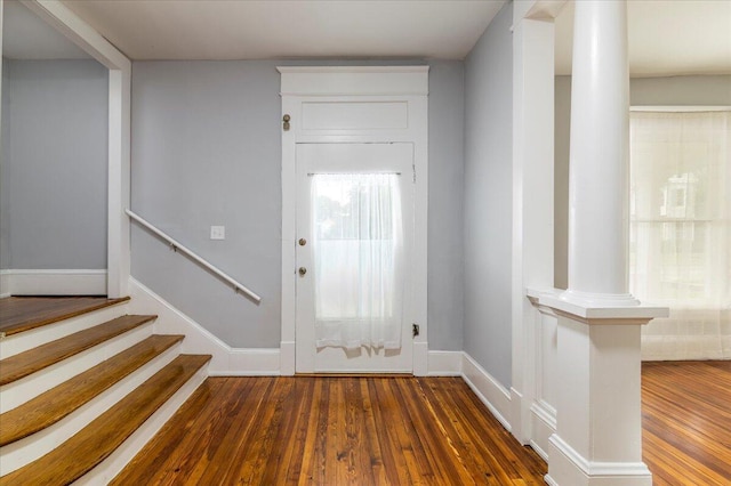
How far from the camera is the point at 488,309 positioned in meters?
2.70

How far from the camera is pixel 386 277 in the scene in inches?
126

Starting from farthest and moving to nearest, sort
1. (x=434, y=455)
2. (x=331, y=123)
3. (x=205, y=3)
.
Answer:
(x=331, y=123), (x=205, y=3), (x=434, y=455)

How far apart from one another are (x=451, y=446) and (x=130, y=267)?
2.86m

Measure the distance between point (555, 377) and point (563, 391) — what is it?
0.26m

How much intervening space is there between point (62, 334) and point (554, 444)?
2.85 metres

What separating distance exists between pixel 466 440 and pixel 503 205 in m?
1.42

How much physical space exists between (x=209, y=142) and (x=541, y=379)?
3.01 meters

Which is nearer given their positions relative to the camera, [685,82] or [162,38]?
[162,38]

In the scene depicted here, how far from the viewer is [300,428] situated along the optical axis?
7.60 feet

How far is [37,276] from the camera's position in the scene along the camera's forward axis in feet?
11.0

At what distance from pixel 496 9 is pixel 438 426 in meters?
2.67

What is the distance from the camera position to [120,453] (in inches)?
73.9

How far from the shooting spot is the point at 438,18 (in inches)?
103

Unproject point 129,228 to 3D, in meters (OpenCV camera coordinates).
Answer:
(-1.99, -0.12, 3.25)

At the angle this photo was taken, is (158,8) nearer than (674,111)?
Yes

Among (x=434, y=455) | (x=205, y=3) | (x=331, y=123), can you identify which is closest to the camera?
(x=434, y=455)

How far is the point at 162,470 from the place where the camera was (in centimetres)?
189

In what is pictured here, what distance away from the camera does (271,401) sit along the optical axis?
2.71 m

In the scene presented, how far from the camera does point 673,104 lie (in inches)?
141

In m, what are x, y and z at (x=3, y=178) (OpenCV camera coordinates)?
(-3.19, -0.57, 3.40)

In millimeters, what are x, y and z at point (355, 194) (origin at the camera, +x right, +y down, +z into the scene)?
(-81, -403, 3195)
